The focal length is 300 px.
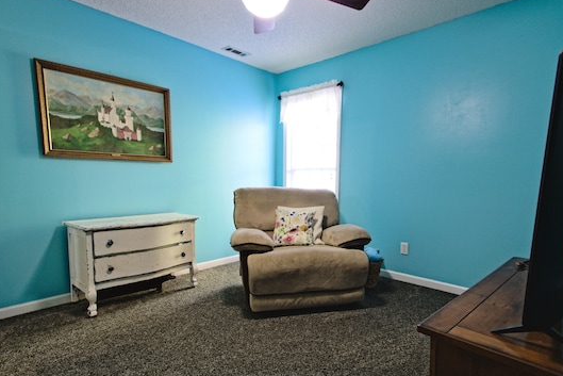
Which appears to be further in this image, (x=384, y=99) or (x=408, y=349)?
(x=384, y=99)

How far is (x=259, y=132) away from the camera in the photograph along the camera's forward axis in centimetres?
398

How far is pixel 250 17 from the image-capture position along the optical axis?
8.82 feet

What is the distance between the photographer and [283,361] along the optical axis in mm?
1639

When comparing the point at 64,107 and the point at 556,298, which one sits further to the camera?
the point at 64,107

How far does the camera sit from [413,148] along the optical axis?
285 centimetres

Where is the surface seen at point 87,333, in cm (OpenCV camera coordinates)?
(-127, 96, 201)

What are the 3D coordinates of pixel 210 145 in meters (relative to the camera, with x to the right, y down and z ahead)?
(-0.79, -0.47, 3.47)

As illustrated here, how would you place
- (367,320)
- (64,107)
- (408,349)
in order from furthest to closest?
(64,107), (367,320), (408,349)

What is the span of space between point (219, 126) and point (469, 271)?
295 centimetres

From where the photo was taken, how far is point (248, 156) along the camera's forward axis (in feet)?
12.7

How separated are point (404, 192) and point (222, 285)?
1987 mm

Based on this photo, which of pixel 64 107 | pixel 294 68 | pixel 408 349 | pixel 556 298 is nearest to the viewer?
pixel 556 298

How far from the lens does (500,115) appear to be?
2.36m

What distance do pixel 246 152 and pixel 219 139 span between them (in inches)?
16.0

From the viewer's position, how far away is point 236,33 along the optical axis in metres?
2.99

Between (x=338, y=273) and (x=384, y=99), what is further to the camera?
(x=384, y=99)

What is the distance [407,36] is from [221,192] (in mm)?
2520

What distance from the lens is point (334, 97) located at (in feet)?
11.3

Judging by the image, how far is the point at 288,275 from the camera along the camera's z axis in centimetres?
211

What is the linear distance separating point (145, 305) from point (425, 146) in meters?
2.80

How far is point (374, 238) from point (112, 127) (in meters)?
2.71

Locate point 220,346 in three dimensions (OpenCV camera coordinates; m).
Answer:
(-0.37, 0.97, 1.81)
